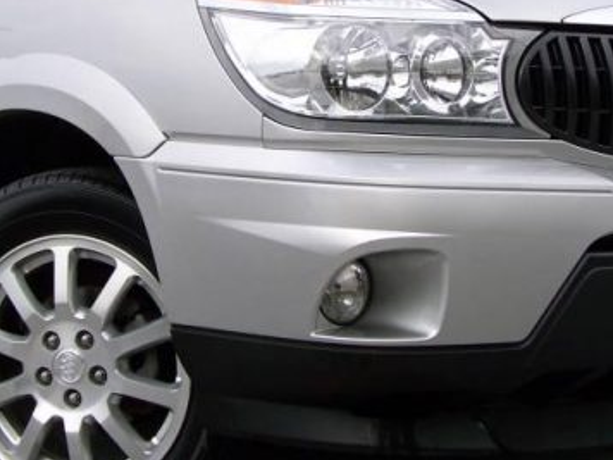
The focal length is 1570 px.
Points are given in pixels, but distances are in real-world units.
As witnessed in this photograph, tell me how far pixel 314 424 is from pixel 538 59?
837 millimetres

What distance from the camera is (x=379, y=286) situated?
297 centimetres

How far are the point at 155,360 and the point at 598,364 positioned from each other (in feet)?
3.05

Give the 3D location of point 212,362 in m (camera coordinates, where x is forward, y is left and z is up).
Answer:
(3.08, 0.18, -0.26)

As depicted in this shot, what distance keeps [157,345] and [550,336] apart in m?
0.84

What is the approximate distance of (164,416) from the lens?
3416 mm

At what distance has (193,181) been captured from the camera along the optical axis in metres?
3.06

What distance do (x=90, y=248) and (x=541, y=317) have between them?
3.27ft

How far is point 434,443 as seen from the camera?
305 cm

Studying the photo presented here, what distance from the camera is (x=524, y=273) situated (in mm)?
2965

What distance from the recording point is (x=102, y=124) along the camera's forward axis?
10.7 feet

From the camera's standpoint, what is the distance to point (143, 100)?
3.19 metres

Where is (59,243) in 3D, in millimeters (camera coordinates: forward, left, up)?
(3418, 540, -30)

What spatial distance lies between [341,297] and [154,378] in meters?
0.57

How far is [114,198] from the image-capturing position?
3301 mm

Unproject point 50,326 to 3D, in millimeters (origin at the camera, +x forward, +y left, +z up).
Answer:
(3406, 556, -209)

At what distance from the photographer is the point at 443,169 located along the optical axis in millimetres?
2957

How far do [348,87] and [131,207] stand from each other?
57 centimetres
